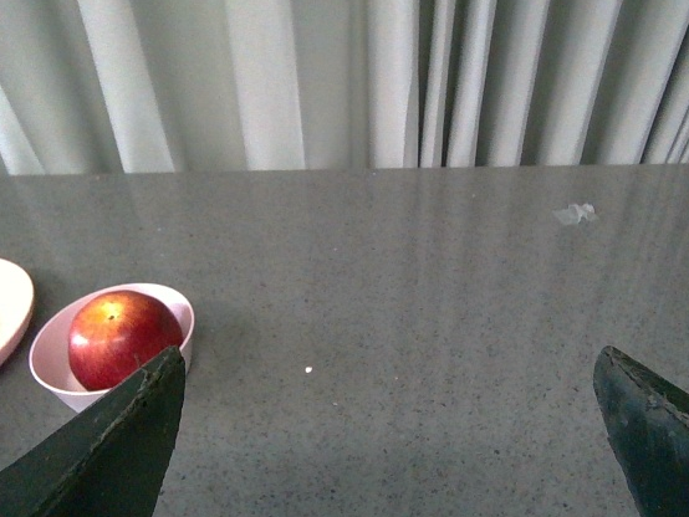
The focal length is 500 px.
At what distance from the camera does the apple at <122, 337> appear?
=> 0.341 metres from the camera.
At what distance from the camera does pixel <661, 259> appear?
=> 0.543 metres from the camera.
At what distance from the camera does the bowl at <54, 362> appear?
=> 0.390 metres from the camera.
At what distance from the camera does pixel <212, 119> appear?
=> 0.722 metres from the camera.
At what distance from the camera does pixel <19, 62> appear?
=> 0.648 metres from the camera.
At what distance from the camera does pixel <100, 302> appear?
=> 0.354 metres from the camera.
